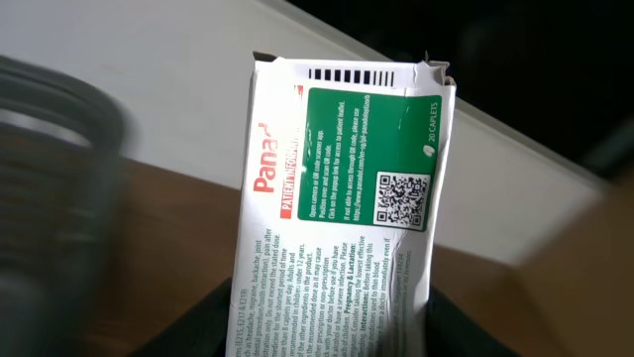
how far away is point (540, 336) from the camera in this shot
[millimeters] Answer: 877mm
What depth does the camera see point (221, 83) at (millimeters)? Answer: 557mm
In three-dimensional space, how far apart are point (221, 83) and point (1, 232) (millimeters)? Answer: 367mm
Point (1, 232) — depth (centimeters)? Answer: 41.5cm
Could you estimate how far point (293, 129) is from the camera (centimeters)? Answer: 7.1cm
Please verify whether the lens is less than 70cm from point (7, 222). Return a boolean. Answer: true
